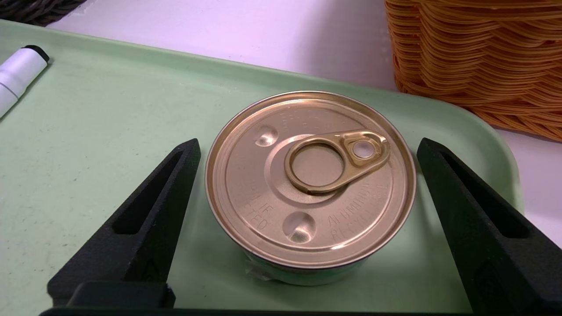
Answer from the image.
### The point at (137,24) further away than the tin at pixel (309,175)? Return JSON.
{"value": true}

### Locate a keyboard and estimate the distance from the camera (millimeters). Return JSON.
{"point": null, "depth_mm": null}

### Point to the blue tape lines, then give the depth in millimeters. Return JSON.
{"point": null, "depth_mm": null}

### What's the length of the vector from the point at (371,157) to the point at (91,91) (millimeters)? Return JSON.
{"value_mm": 176}

